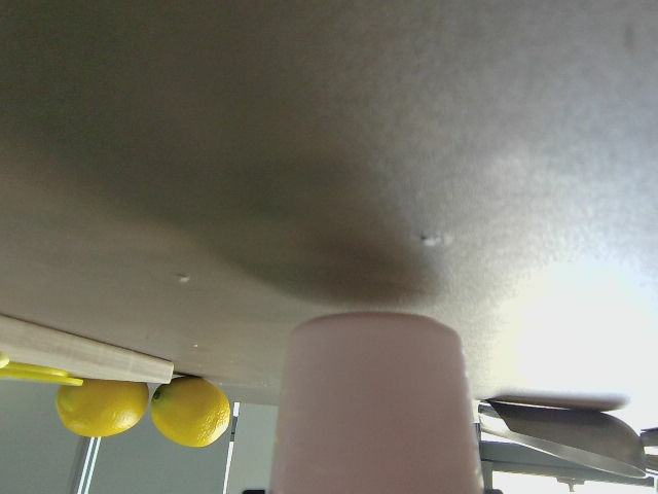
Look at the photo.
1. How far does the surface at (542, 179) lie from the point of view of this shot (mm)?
81
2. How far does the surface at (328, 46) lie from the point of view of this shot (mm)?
58
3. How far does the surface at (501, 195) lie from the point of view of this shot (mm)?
88
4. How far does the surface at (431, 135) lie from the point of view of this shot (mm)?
72
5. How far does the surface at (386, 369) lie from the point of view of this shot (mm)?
133
